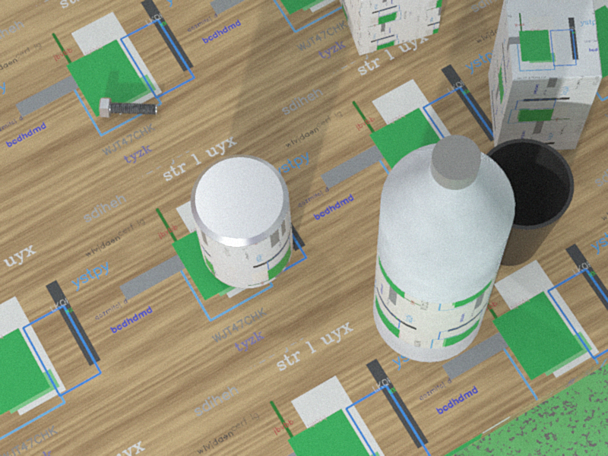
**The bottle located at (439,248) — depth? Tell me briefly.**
I'd estimate 0.951 m.

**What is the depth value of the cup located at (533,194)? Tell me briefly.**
It's about 1.182 m away.

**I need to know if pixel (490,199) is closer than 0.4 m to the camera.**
no

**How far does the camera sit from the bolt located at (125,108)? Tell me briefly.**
About 1.249 m.

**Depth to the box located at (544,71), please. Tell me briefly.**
It's about 1.113 m away.

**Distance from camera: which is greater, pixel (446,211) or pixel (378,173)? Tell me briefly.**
Pixel (378,173) is deeper.

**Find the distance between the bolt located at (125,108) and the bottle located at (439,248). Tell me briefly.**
roughly 0.397 m

